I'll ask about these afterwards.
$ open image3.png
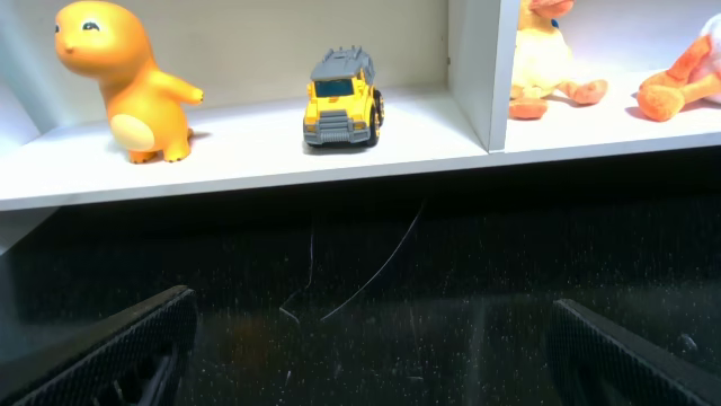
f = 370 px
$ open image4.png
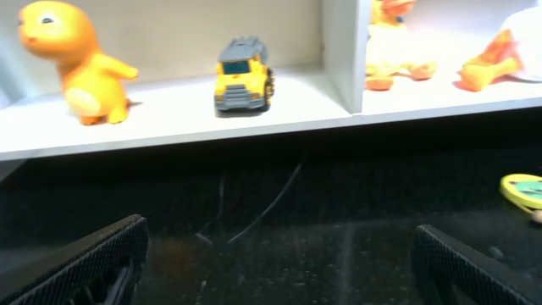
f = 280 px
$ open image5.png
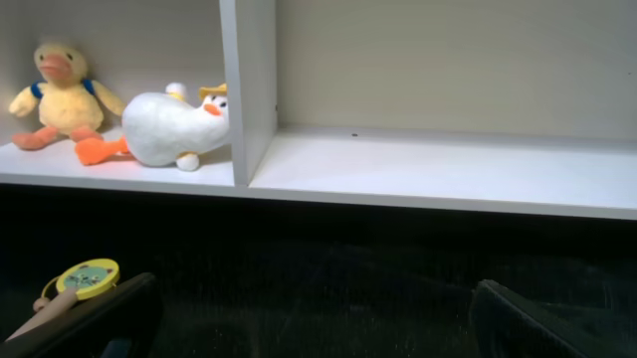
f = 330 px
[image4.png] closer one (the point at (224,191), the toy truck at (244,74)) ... toy truck at (244,74)
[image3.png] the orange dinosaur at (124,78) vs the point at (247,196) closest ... orange dinosaur at (124,78)
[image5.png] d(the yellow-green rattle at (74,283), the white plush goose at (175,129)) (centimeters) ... 16.6
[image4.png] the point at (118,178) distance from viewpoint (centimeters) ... 40.5
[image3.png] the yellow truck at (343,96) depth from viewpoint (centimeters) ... 29.5
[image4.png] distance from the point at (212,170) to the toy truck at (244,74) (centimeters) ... 15.7
